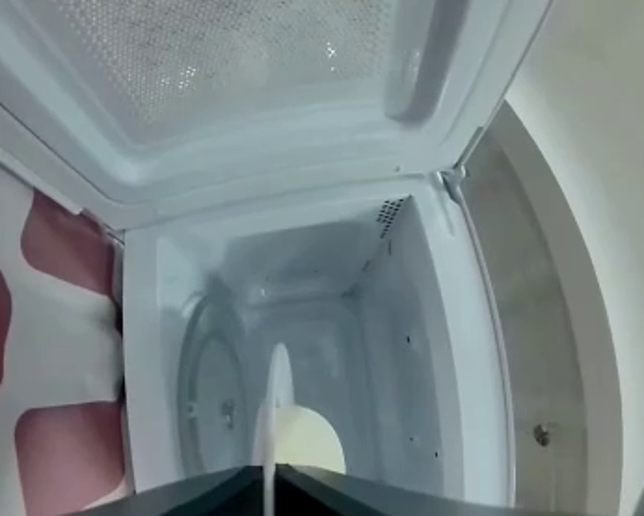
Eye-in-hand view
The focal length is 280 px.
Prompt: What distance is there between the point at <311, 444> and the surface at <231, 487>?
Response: 68 millimeters

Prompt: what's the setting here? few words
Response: in front of an open white microwave

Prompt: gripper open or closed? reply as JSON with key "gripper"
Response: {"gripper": "closed"}

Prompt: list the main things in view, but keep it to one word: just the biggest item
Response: microwave

